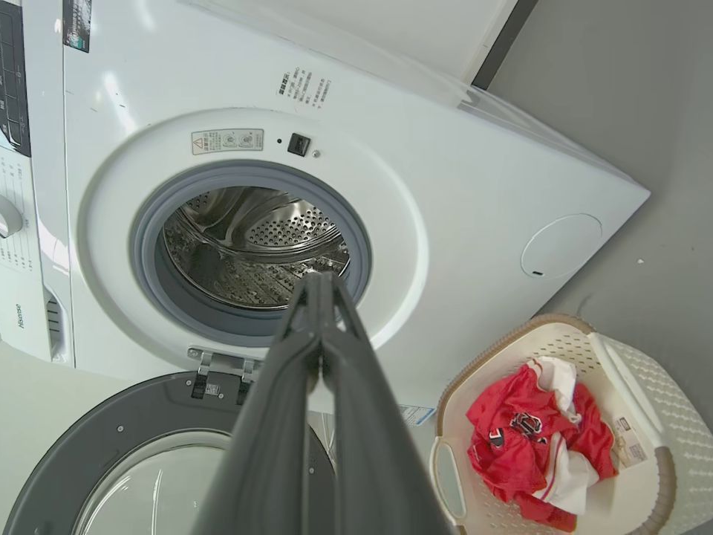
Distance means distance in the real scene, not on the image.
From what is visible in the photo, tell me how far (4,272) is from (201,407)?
1.137 feet

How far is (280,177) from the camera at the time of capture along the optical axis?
435 mm

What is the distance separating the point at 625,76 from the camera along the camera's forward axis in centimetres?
61.8

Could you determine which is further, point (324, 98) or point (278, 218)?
point (278, 218)

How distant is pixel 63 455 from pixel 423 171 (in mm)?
612

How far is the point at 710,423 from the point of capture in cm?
42.5

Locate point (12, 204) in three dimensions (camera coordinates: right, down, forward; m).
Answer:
(-0.423, -0.078, 0.401)

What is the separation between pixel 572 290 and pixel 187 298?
61.5 cm

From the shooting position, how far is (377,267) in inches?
21.45

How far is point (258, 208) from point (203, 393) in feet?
1.470

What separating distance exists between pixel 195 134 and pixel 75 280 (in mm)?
285

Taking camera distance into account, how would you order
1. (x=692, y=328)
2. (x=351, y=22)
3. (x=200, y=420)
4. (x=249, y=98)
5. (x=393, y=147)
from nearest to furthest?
(x=249, y=98) < (x=393, y=147) < (x=692, y=328) < (x=200, y=420) < (x=351, y=22)

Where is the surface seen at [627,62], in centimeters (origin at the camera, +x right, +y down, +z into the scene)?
(43.3, -32.9, 62.1)

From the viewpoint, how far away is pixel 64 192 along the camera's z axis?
15.54 inches

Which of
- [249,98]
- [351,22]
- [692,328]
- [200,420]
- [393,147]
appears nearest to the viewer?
[249,98]

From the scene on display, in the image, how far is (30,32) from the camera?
0.971 feet

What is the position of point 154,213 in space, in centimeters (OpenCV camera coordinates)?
(-25.5, -6.8, 43.7)

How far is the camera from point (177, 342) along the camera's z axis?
601mm

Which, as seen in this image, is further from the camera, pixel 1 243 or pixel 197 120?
pixel 1 243

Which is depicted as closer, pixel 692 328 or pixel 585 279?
pixel 692 328

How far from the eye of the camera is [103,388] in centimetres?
106.4

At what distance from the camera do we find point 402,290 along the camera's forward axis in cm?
57.5

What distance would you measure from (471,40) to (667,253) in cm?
66.0
